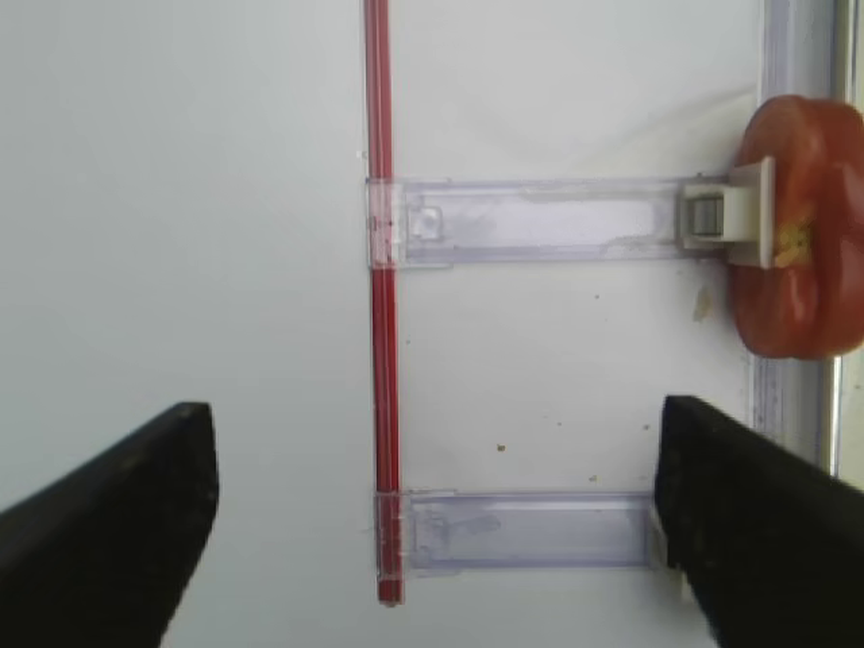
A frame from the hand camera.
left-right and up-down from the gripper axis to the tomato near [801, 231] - Right 12.5 cm and up 0.6 cm.
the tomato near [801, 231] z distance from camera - 22.7 cm.
